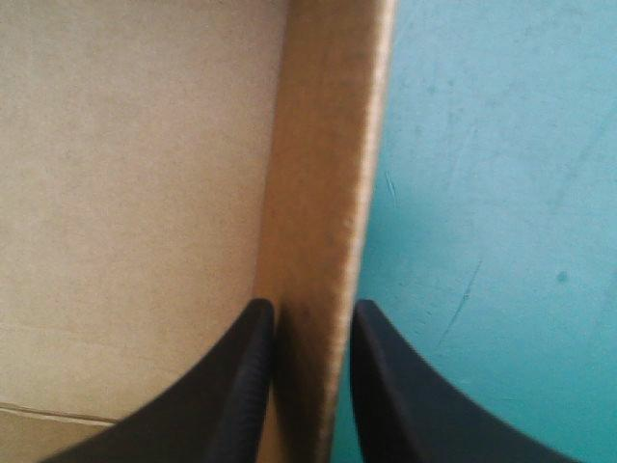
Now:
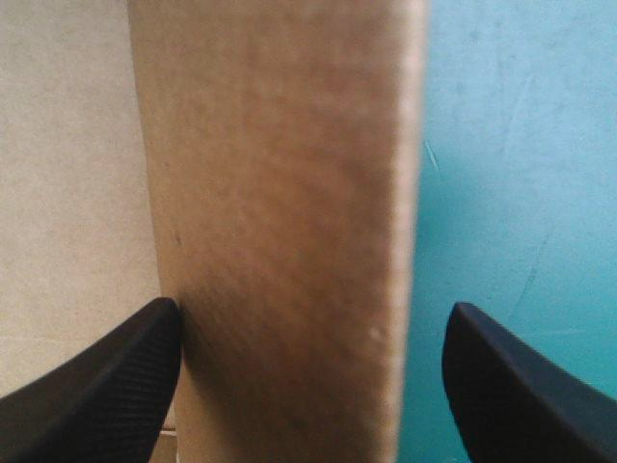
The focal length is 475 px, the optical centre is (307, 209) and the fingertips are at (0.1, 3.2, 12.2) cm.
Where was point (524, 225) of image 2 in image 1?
[461, 250]
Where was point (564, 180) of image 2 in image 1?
[495, 215]
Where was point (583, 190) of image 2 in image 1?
[511, 225]
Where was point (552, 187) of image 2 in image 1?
[486, 220]
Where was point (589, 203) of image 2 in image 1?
[515, 236]
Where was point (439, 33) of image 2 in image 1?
[404, 85]
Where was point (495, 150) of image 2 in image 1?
[441, 185]
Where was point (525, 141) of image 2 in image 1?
[467, 179]
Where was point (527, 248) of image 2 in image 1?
[463, 270]
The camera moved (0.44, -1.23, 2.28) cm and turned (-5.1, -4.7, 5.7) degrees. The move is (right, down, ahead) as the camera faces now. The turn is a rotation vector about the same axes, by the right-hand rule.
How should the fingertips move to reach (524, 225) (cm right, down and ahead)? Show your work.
Match in image 1: (461, 250)
Lens distortion: small
Without the rotation = (461, 250) rotated by (5.1, 4.7, -5.7) degrees = (506, 190)
Shift in y = 190 - 225 = -35 px
Pixels from centre = 190 - 209 = -19 px
Depth = (focal length × move down - pixels from centre × move ahead) / shift = (475 × (-1.23) - (-19) × 2.28) / (-35) = (-584.25 - (-43.32)) / (-35) = -540.93 / (-35) = 15.5 cm
Right of the camera = (x - centre x) × depth / focal length = (524 - 307) × 15.5 / 475 = 7.1 cm
Down from the camera = (y - centre y) × depth / focal length = (225 - 209) × 15.5 / 475 = 0.5 cm
Offset = (right, down, depth) - fingertips = (7.1, 0.5, 15.5) - (0.1, 3.2, 12.2) = (7.0, -2.7, 3.3) cm
Between the fingers? no
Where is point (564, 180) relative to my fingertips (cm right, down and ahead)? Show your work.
Match in image 1: (495, 215)
Lens distortion: small
Without the rotation = (495, 215) rotated by (5.1, 4.7, -5.7) degrees = (540, 151)
Shift in y = 151 - 180 = -29 px
Pixels from centre = 151 - 209 = -58 px
Depth = (focal length × move down - pixels from centre × move ahead) / shift = (475 × (-1.23) - (-58) × 2.28) / (-29) = (-584.25 - (-132.24)) / (-29) = -452.01 / (-29) = 15.6 cm
Right of the camera = (x - centre x) × depth / focal length = (564 - 307) × 15.6 / 475 = 8.4 cm
Down from the camera = (y - centre y) × depth / focal length = (180 - 209) × 15.6 / 475 = -1.0 cm
Offset = (right, down, depth) - fingertips = (8.4, -1.0, 15.6) - (0.1, 3.2, 12.2) = (8.3, -4.2, 3.4) cm
Between the fingers? no
